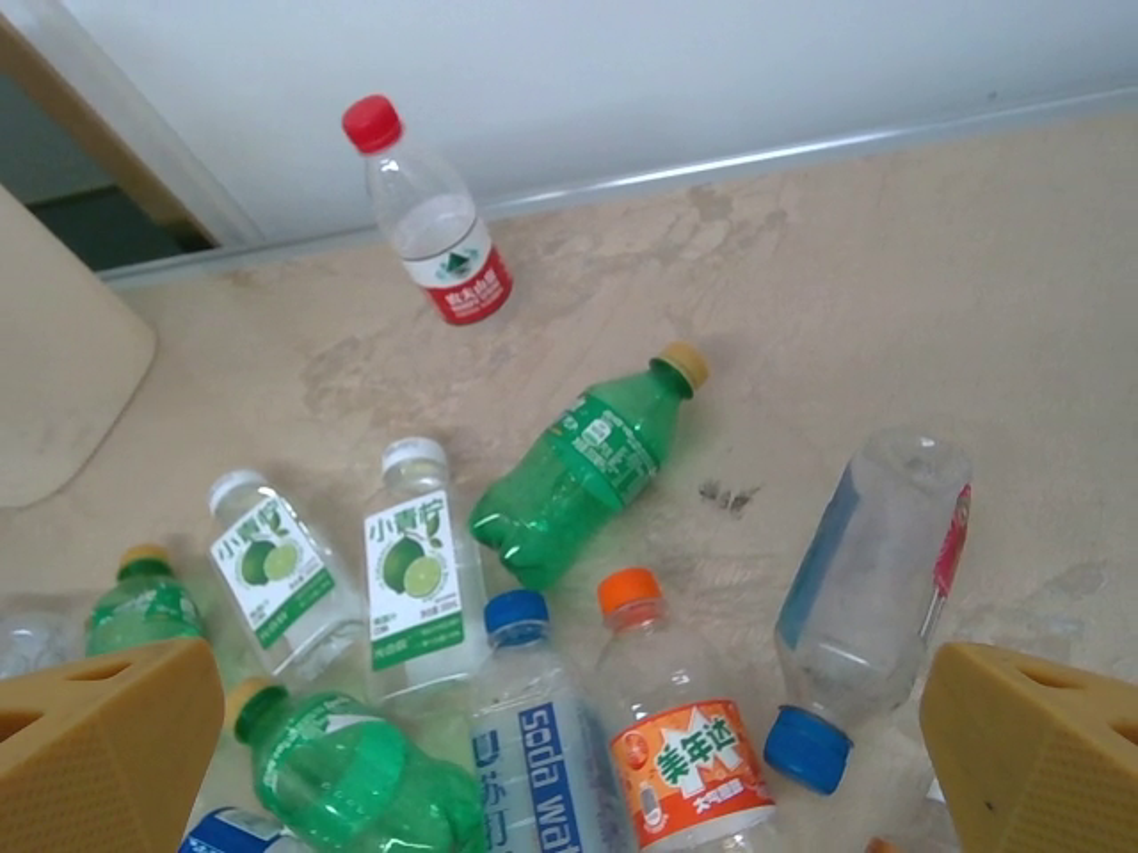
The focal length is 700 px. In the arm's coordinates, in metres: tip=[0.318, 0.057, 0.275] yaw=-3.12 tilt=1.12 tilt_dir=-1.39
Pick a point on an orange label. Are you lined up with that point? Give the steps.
Orange label: pixel (685, 763)
Spot straight below the gripper: (746, 838)
Error right in the image ≈ -0.019 m
Error up in the image ≈ 0.025 m
Image right, in the arm's axes = (cos(yaw), sin(yaw)) = (cos(-3.12), sin(-3.12)) = (-1.000, -0.022)
Image up, in the arm's axes = (-sin(yaw), cos(yaw)) = (0.022, -1.000)
Move = error right * image right + error up * image up = -0.019 * (-1.000, -0.022) + 0.025 * (0.022, -1.000) = (0.020, -0.025) m
Goal = tip + move = (0.318, 0.057) + (0.020, -0.025) = (0.338, 0.032) m
Length of the move = sqrt(0.020^2 + (-0.025)^2) = 0.032 m
Lined up (within 0.02 m)? 0.032 >= 0.02, so no
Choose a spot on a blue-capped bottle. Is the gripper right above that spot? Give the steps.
Blue-capped bottle: pixel (543, 768)
Spot straight below the gripper: (746, 838)
Error right in the image ≈ -0.078 m
Error up in the image ≈ 0.027 m
Image right, in the arm's axes = (cos(yaw), sin(yaw)) = (cos(-3.12), sin(-3.12)) = (-1.000, -0.022)
Image up, in the arm's axes = (-sin(yaw), cos(yaw)) = (0.022, -1.000)
Move = error right * image right + error up * image up = -0.078 * (-1.000, -0.022) + 0.027 * (0.022, -1.000) = (0.079, -0.025) m
Goal = tip + move = (0.318, 0.057) + (0.079, -0.025) = (0.397, 0.032) m
Length of the move = sqrt(0.079^2 + (-0.025)^2) = 0.083 m
Lined up (within 0.02 m)? 0.083 >= 0.02, so no
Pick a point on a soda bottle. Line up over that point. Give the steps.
Soda bottle: pixel (866, 594)
Spot straight below the gripper: (746, 838)
Error right in the image ≈ 0.060 m
Error up in the image ≈ 0.085 m
Image right, in the arm's axes = (cos(yaw), sin(yaw)) = (cos(-3.12), sin(-3.12)) = (-1.000, -0.022)
Image up, in the arm's axes = (-sin(yaw), cos(yaw)) = (0.022, -1.000)
Move = error right * image right + error up * image up = 0.060 * (-1.000, -0.022) + 0.085 * (0.022, -1.000) = (-0.058, -0.086) m
Goal = tip + move = (0.318, 0.057) + (-0.058, -0.086) = (0.260, -0.029) m
Length of the move = sqrt((-0.058)^2 + (-0.086)^2) = 0.104 m
Lined up before the move (within 0.02 m)? 0.104 >= 0.02, so no
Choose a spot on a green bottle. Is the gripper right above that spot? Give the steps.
Green bottle: pixel (594, 461)
Spot straight below the gripper: (746, 838)
Error right in the image ≈ -0.053 m
Error up in the image ≈ 0.169 m
Image right, in the arm's axes = (cos(yaw), sin(yaw)) = (cos(-3.12), sin(-3.12)) = (-1.000, -0.022)
Image up, in the arm's axes = (-sin(yaw), cos(yaw)) = (0.022, -1.000)
Move = error right * image right + error up * image up = -0.053 * (-1.000, -0.022) + 0.169 * (0.022, -1.000) = (0.057, -0.168) m
Goal = tip + move = (0.318, 0.057) + (0.057, -0.168) = (0.375, -0.111) m
Length of the move = sqrt(0.057^2 + (-0.168)^2) = 0.177 m
Lined up (within 0.02 m)? 0.177 >= 0.02, so no
